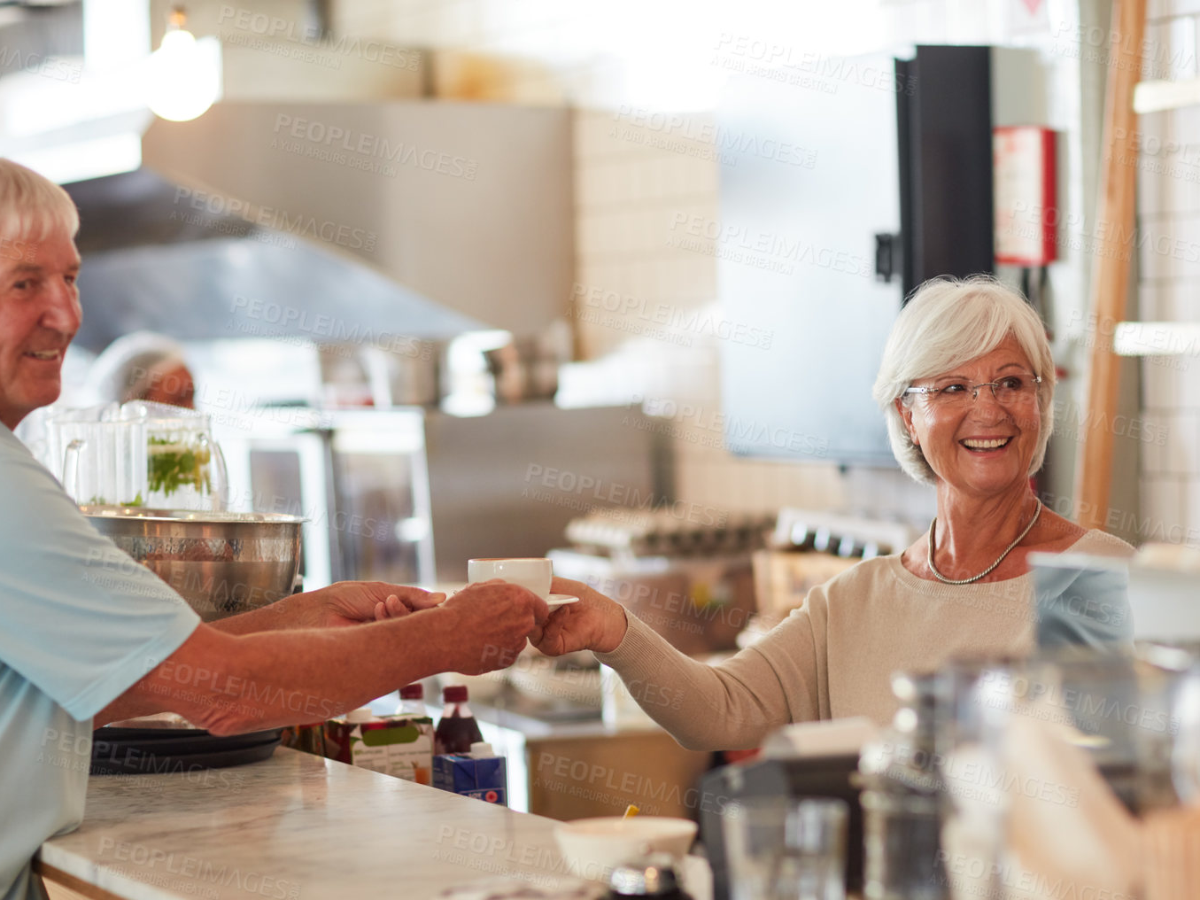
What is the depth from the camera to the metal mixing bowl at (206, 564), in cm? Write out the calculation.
Edges: (80, 509), (303, 520)
Actual span across the view ≈ 34.9 cm
Span in pixels = √((303 - 80)² + (520 - 509)²) = 223 px
Focal length ≈ 1630 px
Distance from the camera = focal length × actual span / span in pixels = 1630 × 34.9 / 223 = 255.1 cm
